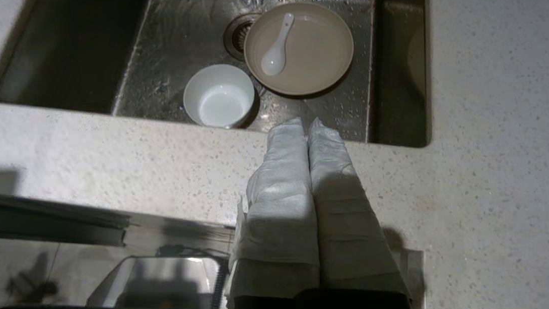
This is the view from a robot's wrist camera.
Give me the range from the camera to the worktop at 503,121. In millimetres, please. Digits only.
352
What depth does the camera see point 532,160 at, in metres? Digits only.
0.337
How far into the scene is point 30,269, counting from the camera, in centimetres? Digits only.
115.8
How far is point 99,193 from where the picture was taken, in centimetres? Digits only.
34.5
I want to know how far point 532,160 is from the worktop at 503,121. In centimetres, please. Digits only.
4.8
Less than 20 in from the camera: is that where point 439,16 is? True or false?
true
